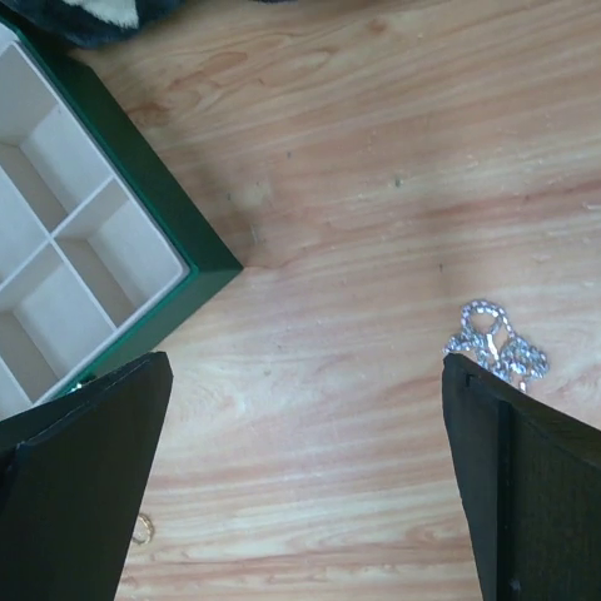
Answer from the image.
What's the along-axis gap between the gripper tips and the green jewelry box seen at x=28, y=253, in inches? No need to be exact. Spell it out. seven inches
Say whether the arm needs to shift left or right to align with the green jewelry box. left
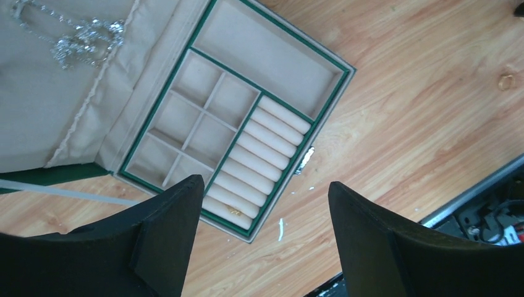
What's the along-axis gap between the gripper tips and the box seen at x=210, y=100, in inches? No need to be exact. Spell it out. five inches
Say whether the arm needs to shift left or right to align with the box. left
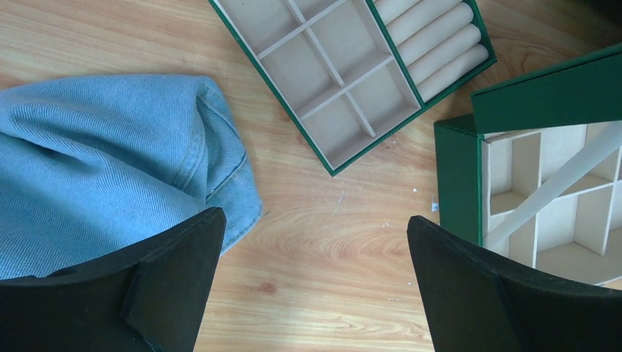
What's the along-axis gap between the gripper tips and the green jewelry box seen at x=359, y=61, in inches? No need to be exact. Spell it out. six inches
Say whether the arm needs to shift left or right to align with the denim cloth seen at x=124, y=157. left
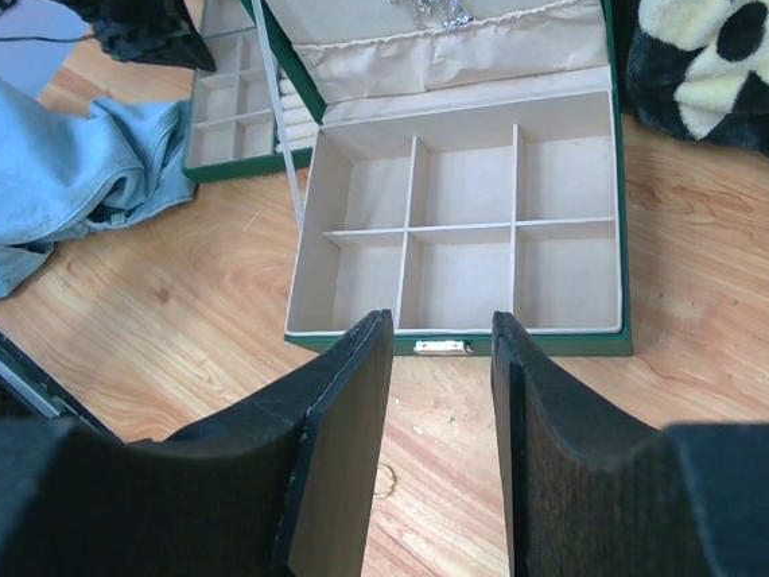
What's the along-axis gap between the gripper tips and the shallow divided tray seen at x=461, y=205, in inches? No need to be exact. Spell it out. nine inches
